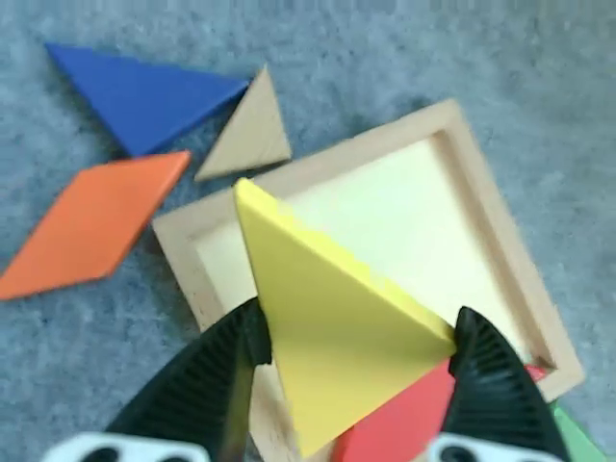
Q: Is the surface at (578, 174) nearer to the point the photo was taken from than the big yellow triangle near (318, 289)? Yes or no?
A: no
